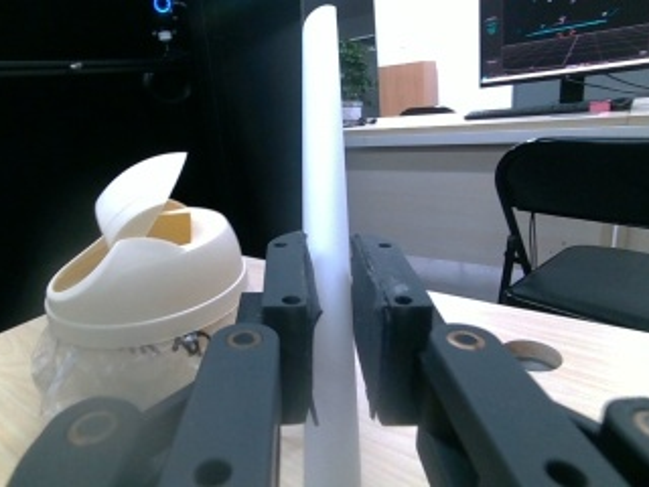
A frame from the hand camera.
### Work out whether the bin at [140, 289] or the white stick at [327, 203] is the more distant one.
The bin.

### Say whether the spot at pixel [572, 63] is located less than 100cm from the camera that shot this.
No.

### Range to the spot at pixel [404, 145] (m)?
1.629m.

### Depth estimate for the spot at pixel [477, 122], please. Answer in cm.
152.3cm.

